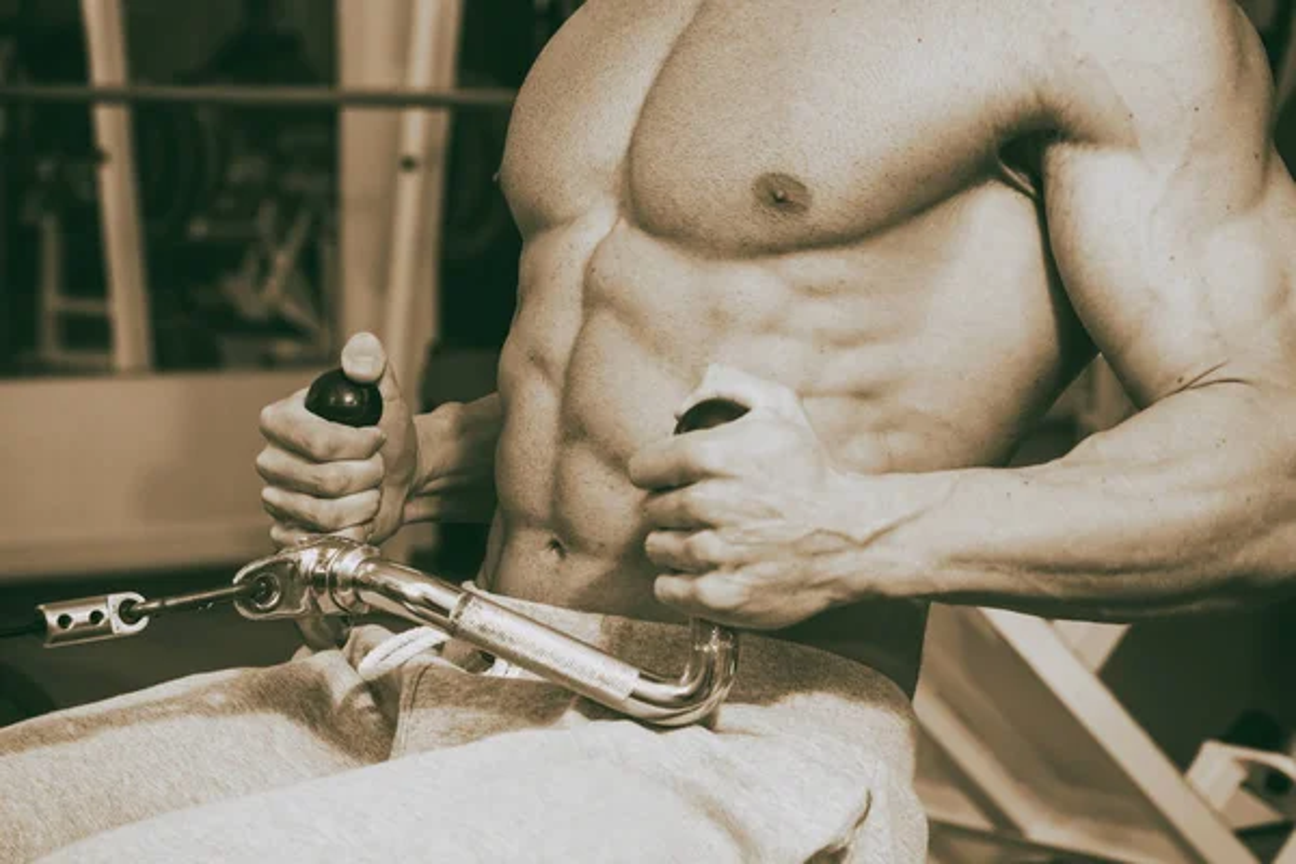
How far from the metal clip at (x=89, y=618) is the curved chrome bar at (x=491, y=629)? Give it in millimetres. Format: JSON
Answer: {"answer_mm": 183}
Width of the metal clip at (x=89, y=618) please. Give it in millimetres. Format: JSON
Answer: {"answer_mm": 20}
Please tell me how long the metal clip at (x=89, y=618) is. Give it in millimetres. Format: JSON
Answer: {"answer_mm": 46}
